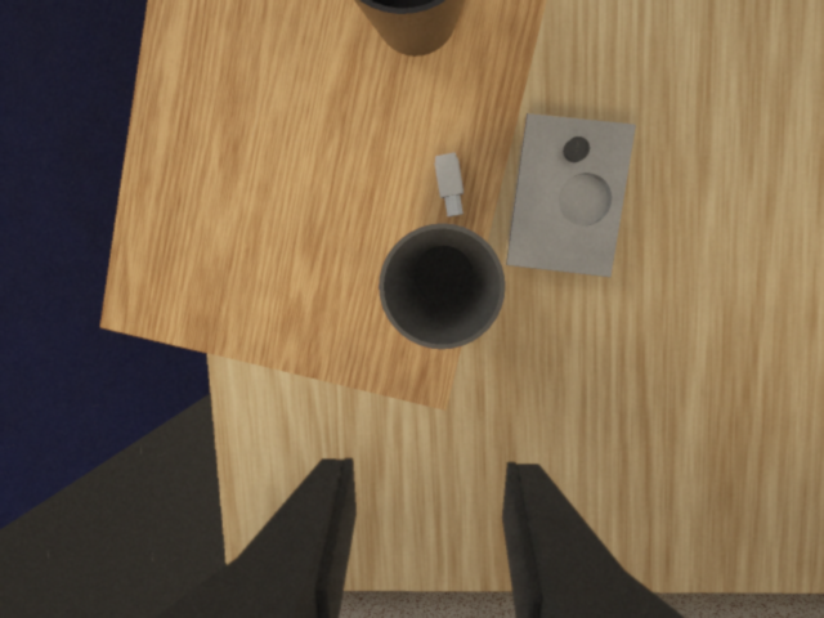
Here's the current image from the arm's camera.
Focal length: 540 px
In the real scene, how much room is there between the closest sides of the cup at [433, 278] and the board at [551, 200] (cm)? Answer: 2.0
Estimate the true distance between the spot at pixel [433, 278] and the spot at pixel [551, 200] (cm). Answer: 10.7
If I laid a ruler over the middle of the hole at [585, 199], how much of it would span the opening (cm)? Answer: 3.9
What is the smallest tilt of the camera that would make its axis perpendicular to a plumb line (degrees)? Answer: 82
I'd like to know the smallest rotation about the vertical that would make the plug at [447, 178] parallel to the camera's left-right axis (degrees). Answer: 80
